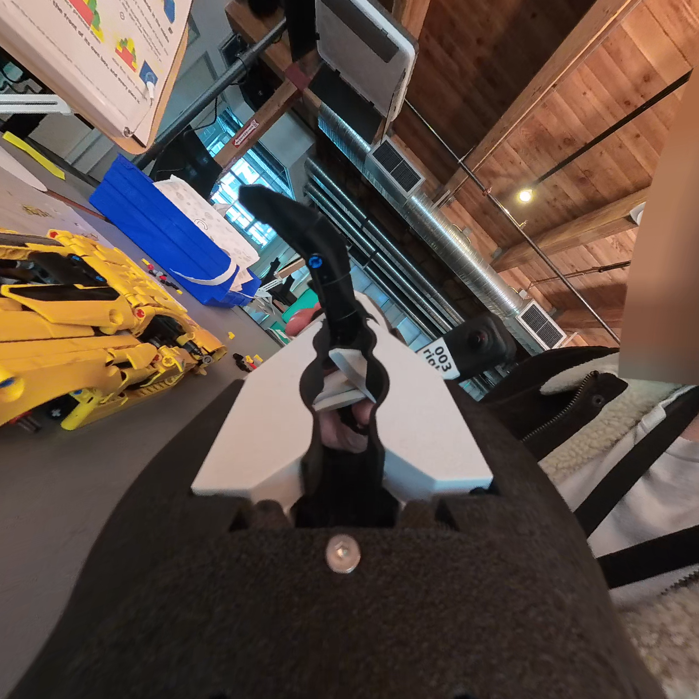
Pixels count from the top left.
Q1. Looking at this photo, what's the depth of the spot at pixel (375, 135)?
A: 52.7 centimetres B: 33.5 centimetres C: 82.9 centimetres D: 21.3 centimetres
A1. C

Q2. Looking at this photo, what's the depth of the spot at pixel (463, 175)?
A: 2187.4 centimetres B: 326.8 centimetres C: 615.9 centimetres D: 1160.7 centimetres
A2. B

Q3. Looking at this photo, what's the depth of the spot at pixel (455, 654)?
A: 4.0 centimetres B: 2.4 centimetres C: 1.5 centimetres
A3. A

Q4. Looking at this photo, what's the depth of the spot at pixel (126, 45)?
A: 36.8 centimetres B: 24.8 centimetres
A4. A

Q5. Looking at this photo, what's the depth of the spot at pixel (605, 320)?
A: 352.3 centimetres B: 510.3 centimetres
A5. A

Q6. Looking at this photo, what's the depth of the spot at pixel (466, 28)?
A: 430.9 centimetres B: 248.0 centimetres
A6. B

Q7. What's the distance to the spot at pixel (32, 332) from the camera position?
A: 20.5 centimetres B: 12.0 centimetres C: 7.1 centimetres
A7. B

